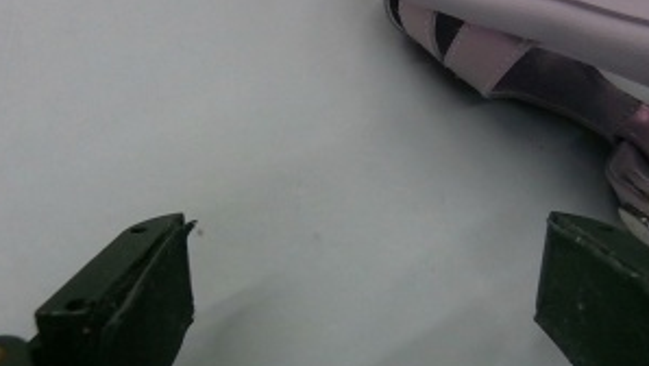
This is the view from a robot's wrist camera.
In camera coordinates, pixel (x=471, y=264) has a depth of 12.2cm.
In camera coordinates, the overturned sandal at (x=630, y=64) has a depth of 9.4cm.
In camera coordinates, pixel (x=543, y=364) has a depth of 10.7cm.
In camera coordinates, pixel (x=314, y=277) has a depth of 11.9cm.
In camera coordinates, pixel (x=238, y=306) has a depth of 11.5cm.
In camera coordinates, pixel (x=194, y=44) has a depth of 16.9cm.
